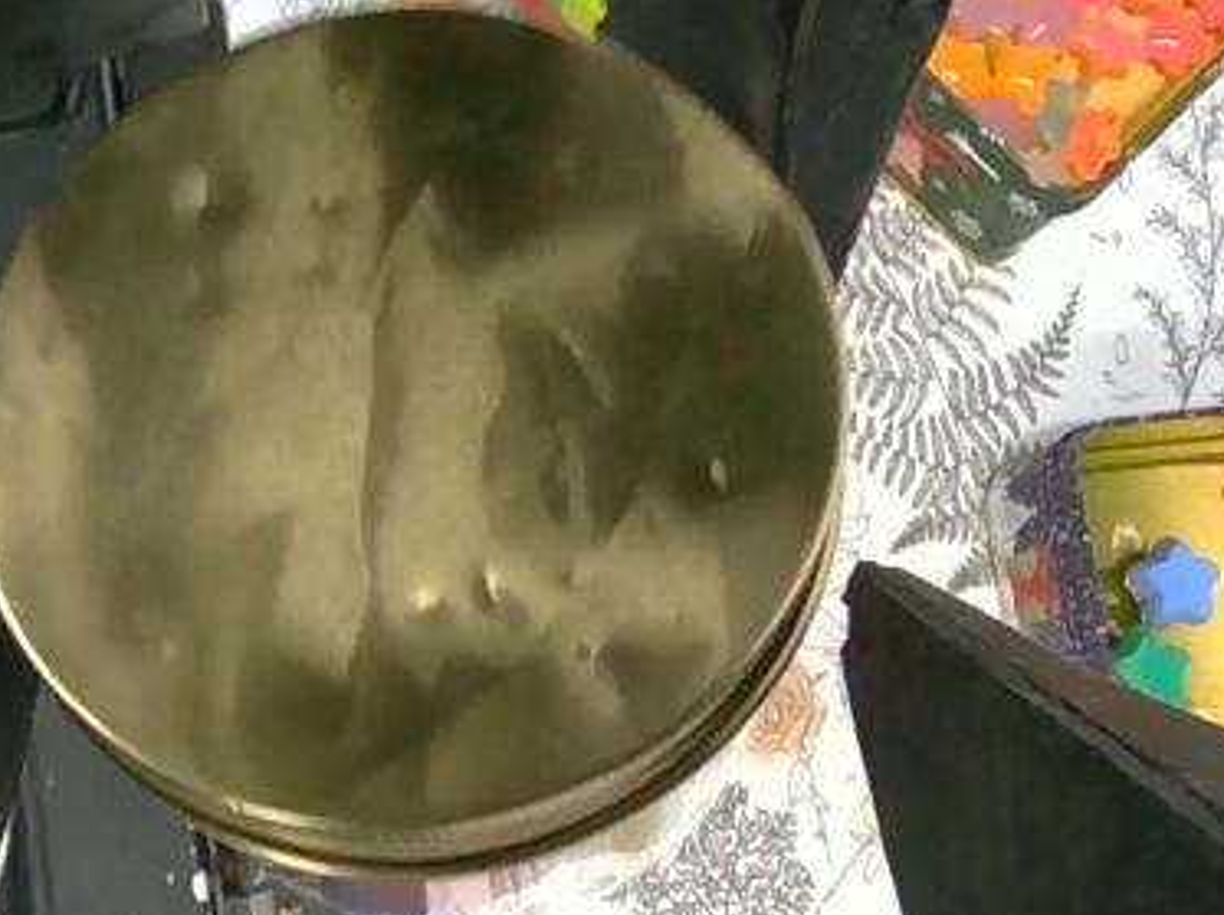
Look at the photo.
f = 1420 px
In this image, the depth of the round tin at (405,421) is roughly 128mm.
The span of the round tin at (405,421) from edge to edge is 80mm.
